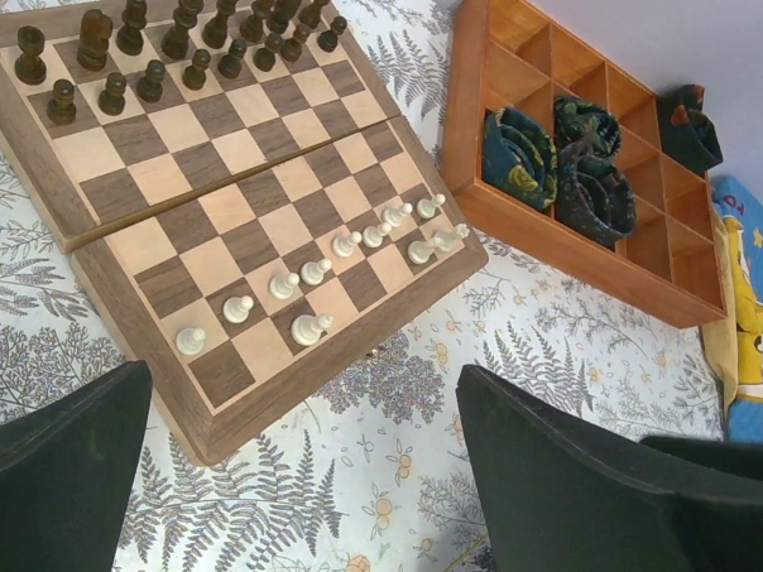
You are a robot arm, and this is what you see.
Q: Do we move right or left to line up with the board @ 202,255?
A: Left.
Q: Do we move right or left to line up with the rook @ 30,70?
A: Left.
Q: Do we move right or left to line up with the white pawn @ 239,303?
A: Left.
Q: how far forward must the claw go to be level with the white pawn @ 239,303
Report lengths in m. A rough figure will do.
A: Around 0.13 m.
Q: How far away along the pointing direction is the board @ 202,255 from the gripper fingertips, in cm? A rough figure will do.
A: Around 16 cm.
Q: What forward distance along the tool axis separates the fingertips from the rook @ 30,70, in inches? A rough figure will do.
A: Around 9 in.
